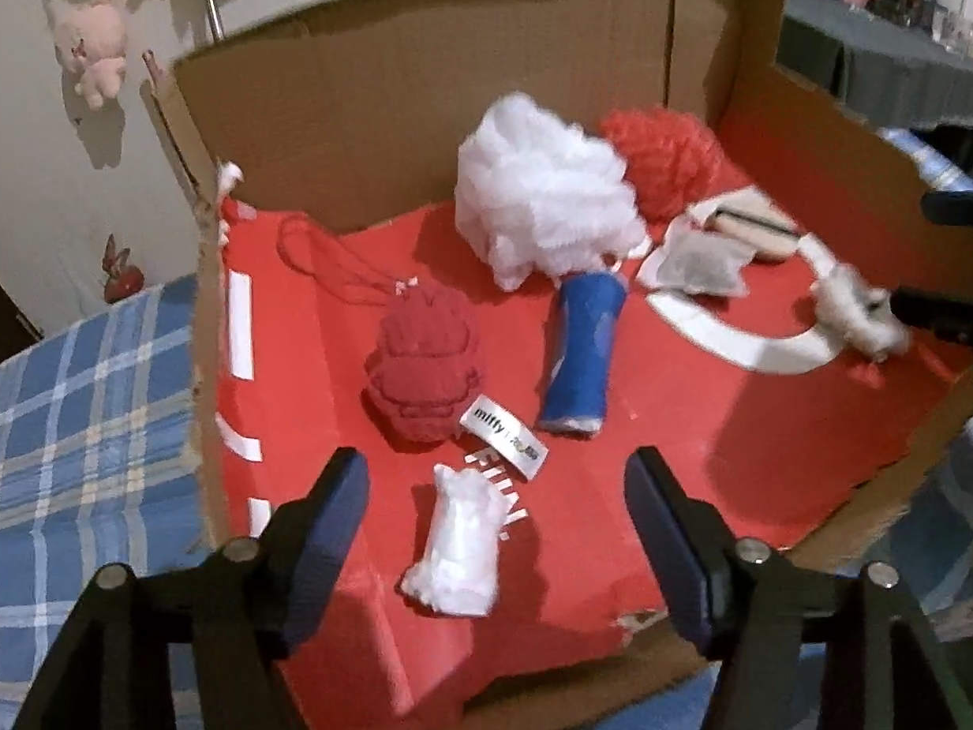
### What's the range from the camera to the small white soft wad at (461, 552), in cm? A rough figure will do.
14 cm.

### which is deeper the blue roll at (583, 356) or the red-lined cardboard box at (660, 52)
The red-lined cardboard box is further away.

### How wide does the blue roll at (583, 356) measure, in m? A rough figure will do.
Best guess: 0.02 m.

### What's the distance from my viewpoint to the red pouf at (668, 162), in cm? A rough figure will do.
I'd say 24 cm.

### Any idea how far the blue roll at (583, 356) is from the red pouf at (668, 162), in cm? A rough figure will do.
The distance is about 12 cm.

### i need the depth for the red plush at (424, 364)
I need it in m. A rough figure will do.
The depth is 0.18 m.

